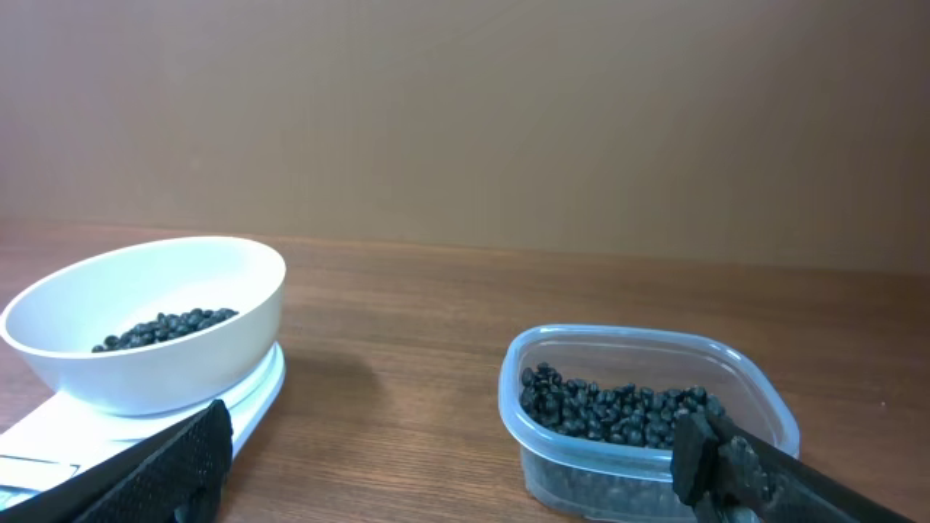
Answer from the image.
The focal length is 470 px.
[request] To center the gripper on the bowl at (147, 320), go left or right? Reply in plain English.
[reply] To line up with the bowl at (147, 320), the gripper must shift left.
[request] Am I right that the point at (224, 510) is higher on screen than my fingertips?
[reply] No.
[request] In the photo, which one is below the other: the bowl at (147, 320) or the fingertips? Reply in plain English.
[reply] In the photo, the fingertips are below the bowl at (147, 320).
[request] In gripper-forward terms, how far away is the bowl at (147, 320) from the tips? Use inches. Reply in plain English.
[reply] Along the tool axis, the bowl at (147, 320) sits beyond the tool tip by 10.0 in.
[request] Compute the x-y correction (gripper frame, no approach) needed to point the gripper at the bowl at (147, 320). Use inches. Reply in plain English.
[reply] Aligning the claw with the bowl at (147, 320) in the tool frame takes 10.2 in to the left and 5.2 in down.
